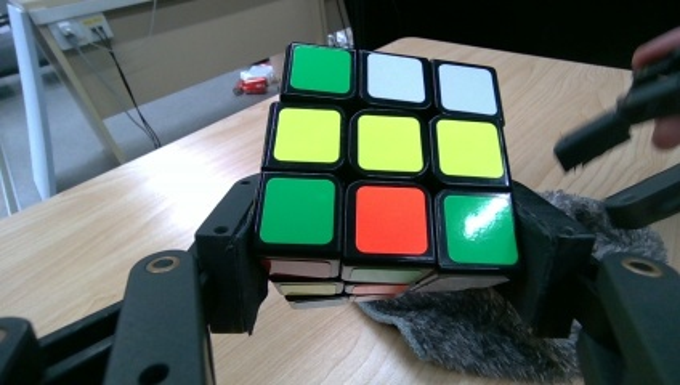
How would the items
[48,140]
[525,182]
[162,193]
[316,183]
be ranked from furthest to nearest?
[48,140] > [162,193] > [525,182] > [316,183]

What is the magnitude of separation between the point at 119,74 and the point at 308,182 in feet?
5.103

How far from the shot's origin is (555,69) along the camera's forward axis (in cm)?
46.3

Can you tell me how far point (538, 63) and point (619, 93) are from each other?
0.398 feet

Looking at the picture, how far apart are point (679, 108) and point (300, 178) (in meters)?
0.233

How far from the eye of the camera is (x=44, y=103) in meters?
1.337

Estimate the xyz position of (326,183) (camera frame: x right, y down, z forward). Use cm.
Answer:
(-0.3, -0.2, 7.6)

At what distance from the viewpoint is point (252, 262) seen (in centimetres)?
7.5

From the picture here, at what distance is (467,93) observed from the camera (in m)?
0.091

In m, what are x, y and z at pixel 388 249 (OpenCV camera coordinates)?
(0.010, 0.011, 0.070)

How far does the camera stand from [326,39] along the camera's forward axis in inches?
74.41

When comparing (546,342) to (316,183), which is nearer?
(316,183)

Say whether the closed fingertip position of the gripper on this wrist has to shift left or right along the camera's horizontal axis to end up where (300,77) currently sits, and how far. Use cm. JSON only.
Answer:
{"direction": "left", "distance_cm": 1.9}

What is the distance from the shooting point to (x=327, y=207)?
2.88 inches

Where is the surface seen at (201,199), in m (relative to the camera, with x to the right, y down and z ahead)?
(-0.131, 0.007, 0.328)

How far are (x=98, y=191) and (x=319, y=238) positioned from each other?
1.242 feet

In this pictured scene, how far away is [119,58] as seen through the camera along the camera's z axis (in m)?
1.293

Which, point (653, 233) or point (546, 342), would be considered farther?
point (653, 233)

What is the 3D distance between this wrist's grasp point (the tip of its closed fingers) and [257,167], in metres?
0.268

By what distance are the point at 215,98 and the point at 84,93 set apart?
3.169 ft

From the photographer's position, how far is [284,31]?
172.6cm

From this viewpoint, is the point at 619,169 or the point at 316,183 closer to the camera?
the point at 316,183

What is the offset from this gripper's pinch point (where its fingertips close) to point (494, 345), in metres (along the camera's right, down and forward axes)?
(0.076, 0.083, 0.080)

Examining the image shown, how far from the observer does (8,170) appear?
1.746 meters

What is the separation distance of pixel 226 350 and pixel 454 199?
187 millimetres

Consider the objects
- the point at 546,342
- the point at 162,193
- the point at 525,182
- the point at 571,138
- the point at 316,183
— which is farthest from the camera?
the point at 162,193

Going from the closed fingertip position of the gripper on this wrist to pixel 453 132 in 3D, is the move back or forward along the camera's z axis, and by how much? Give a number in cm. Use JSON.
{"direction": "back", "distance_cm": 2.8}
